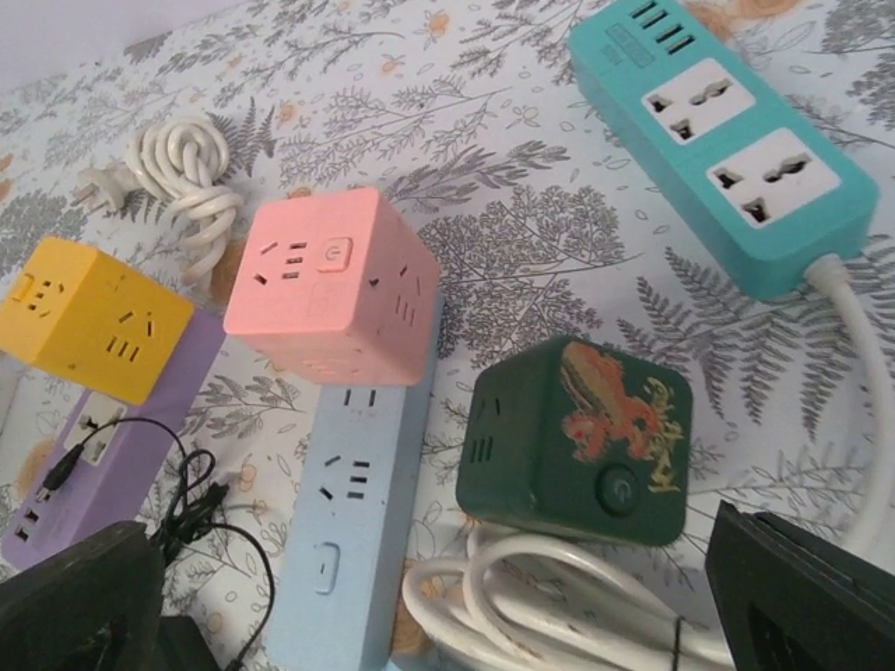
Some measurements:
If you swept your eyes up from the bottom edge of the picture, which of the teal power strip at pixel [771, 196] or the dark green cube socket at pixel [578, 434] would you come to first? The dark green cube socket
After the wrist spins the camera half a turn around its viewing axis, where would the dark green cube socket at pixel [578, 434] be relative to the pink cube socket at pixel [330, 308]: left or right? Left
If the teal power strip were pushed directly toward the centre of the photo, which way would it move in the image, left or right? Left
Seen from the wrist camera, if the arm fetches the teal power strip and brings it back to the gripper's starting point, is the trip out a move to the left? No
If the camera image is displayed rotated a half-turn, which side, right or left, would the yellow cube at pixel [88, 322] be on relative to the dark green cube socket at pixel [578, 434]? Right
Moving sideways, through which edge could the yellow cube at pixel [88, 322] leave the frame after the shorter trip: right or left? Left
